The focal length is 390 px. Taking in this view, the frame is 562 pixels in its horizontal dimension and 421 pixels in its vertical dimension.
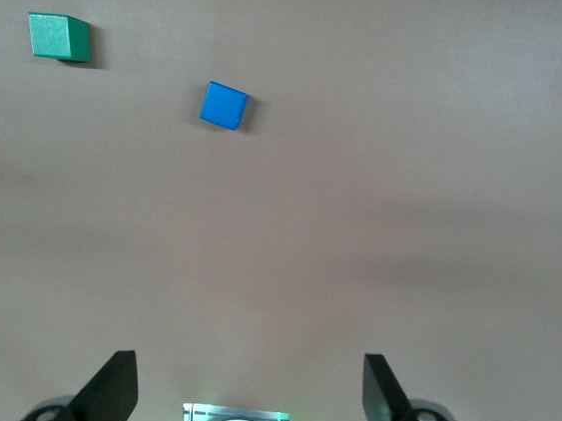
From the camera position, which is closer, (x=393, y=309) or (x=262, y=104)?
(x=262, y=104)

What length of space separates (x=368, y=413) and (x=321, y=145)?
0.461m

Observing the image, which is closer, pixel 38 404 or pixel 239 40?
pixel 239 40

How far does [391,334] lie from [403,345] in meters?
0.032

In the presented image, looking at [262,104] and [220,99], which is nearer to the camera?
[220,99]

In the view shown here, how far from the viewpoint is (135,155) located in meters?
0.570

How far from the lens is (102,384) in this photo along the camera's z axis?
121 millimetres

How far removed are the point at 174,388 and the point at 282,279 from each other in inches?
11.54

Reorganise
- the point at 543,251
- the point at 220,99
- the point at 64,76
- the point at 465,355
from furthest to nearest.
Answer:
1. the point at 465,355
2. the point at 543,251
3. the point at 64,76
4. the point at 220,99

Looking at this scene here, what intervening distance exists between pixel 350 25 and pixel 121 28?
1.013 ft

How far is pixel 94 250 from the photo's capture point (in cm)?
61.2

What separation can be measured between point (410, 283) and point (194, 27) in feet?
1.646

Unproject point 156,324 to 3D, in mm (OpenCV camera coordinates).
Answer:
(-212, 194, 648)

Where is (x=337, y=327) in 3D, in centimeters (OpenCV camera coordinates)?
(9.6, 19.9, 64.8)

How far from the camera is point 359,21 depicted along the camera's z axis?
52.0cm

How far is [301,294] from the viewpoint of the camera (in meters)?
0.631

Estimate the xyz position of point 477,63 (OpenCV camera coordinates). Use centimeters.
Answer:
(27.0, -20.2, 53.4)

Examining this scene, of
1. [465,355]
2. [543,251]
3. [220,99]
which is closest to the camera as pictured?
[220,99]

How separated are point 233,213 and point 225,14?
277 millimetres

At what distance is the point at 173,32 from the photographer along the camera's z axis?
525mm

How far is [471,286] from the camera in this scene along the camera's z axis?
627 mm

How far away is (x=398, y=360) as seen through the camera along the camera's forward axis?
66.6 centimetres

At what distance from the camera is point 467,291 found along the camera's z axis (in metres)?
0.629
